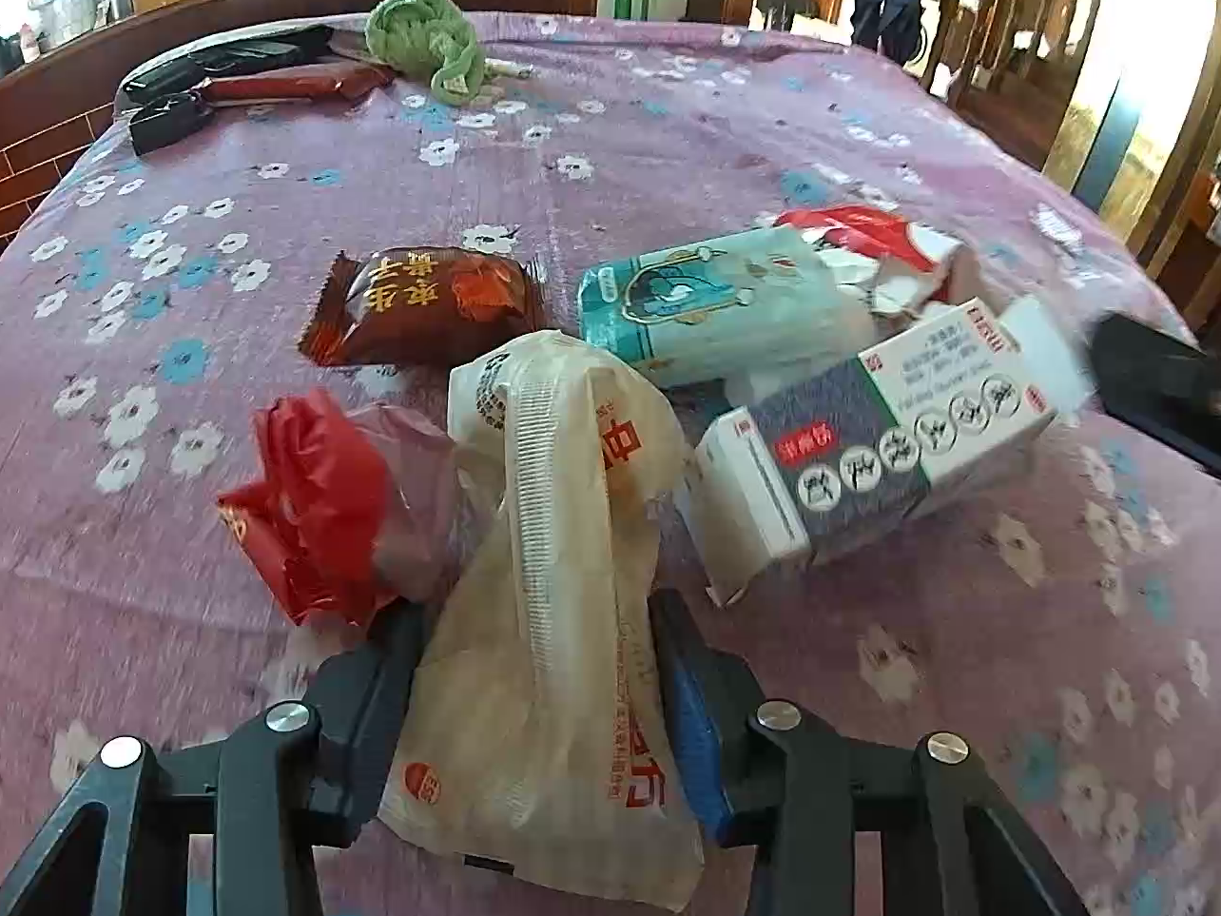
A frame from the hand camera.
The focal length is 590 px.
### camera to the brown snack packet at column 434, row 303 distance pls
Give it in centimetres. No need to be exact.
16

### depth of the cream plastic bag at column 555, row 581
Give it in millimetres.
101

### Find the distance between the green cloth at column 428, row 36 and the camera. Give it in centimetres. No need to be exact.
34

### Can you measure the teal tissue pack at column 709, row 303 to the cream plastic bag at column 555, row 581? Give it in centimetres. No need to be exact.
10

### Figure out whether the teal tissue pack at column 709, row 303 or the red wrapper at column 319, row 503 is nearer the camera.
red wrapper

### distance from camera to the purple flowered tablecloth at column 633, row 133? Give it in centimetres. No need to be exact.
31

